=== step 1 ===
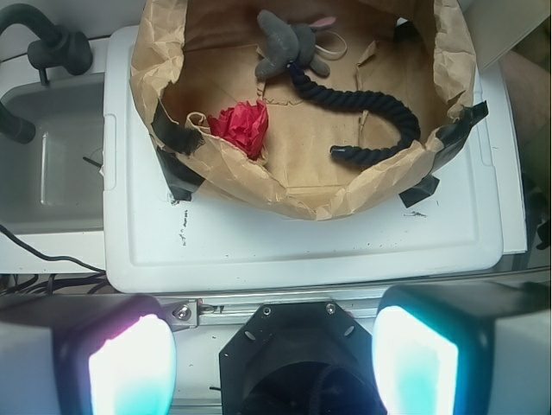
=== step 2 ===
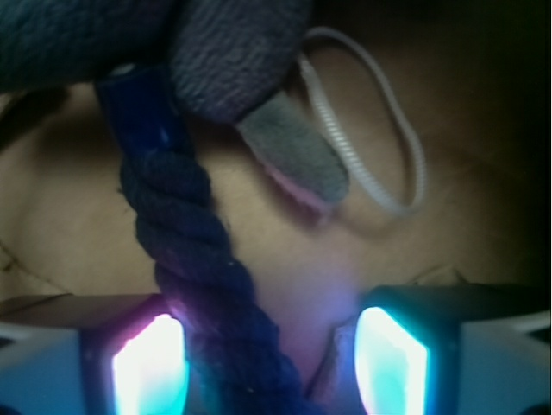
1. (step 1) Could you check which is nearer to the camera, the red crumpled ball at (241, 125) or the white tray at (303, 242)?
the red crumpled ball
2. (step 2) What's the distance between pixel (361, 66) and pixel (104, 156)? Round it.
3 inches
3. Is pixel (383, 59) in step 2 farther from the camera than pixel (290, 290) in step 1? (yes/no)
no
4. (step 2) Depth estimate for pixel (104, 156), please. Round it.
3 inches
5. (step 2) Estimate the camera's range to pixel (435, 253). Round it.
3 inches
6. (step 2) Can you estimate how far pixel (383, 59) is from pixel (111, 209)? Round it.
3 inches
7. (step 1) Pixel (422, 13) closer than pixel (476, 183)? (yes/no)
yes
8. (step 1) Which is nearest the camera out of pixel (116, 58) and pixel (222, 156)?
pixel (222, 156)
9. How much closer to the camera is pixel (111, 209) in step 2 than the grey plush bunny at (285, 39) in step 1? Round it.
8 inches
